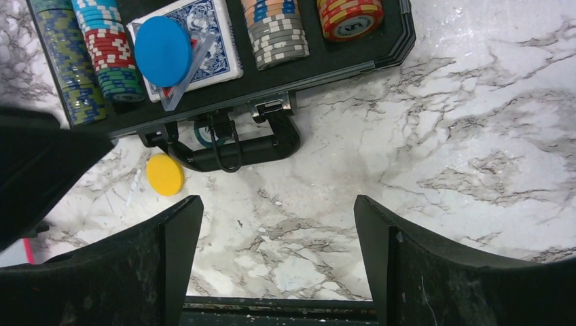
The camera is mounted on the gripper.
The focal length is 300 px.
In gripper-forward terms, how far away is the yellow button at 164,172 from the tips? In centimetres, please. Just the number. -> 12.8
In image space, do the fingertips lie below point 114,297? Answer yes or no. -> no
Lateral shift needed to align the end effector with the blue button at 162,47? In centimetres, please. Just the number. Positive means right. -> -8.8
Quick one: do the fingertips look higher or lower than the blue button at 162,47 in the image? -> lower
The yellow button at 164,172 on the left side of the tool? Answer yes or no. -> yes
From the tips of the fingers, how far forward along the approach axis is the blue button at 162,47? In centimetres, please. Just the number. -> 12.3
